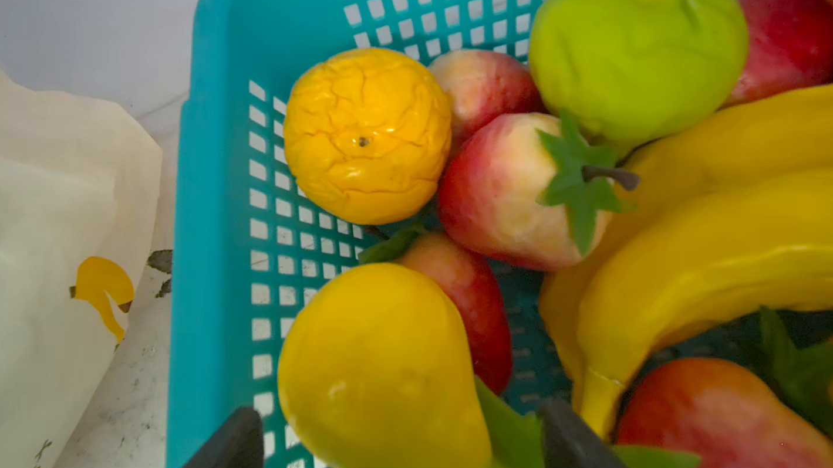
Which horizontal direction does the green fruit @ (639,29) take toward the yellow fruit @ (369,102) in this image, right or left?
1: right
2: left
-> 2
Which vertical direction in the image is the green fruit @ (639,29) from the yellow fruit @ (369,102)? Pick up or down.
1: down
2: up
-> 2
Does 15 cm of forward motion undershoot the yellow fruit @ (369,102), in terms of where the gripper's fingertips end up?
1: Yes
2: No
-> 2
